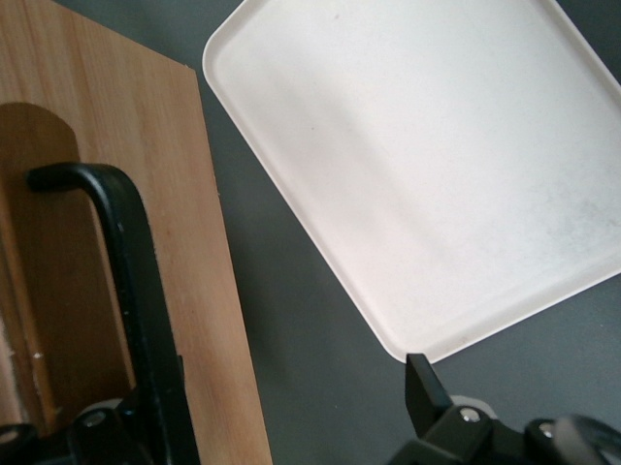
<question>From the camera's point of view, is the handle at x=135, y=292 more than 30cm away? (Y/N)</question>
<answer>N</answer>
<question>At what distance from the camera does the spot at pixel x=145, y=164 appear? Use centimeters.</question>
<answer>The camera is 18.5cm from the spot at pixel x=145, y=164.</answer>
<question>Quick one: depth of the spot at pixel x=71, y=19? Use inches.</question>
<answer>About 6.3in from the camera.</answer>
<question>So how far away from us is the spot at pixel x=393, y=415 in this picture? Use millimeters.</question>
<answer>Looks like 380mm.</answer>
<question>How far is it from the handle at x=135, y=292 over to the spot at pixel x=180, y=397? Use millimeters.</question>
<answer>Around 37mm.</answer>
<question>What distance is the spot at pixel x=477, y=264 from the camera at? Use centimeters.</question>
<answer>Approximately 33.0cm.</answer>
